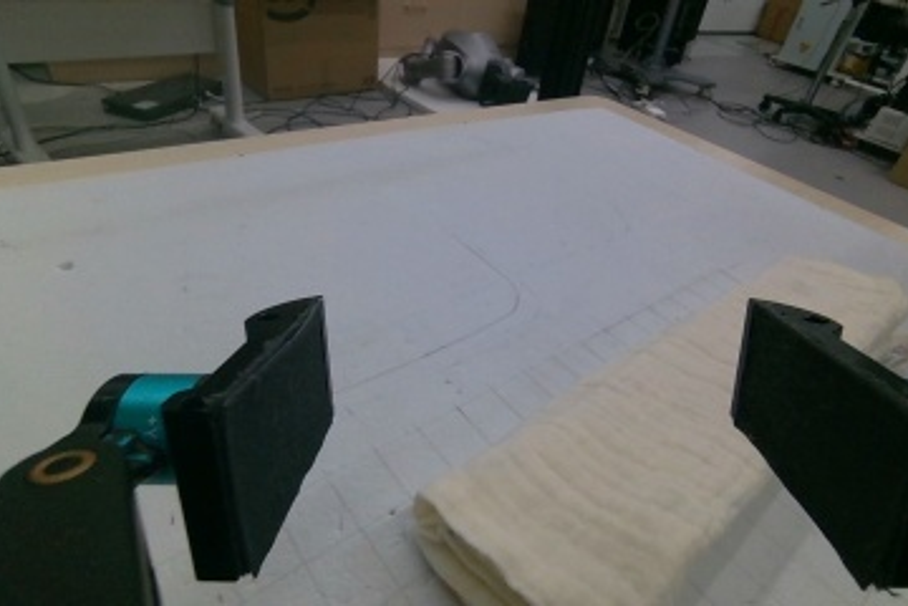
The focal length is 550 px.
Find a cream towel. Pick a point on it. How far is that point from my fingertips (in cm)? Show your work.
Where the fingertips would meet: at (526, 339), depth: about 11.4 cm
Cream towel: at (578, 518), depth: about 16.9 cm
Forward = object depth - fingertip depth = 16.9 - 11.4 = 5.5 cm
Right of the fingertips: about 2.1 cm
Down from the fingertips: about 5.9 cm
Straight-line distance = sqrt(forward^2 + right^2 + down^2) = sqrt(5.5^2 + 2.1^2 + 5.9^2) = 8.3 cm
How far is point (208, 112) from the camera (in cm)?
193.7
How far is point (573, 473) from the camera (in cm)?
18.4
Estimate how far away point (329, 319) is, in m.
0.26
